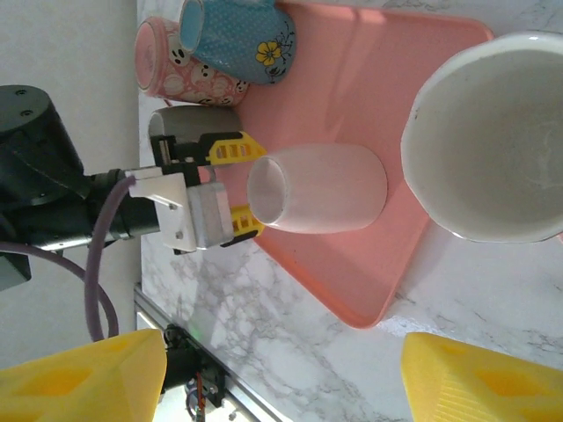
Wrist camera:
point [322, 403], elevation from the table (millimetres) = 0
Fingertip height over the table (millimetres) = 212
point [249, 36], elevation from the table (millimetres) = 60
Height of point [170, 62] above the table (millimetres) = 106
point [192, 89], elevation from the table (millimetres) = 74
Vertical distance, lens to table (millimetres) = 270
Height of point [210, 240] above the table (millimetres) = 158
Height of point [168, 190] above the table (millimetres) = 179
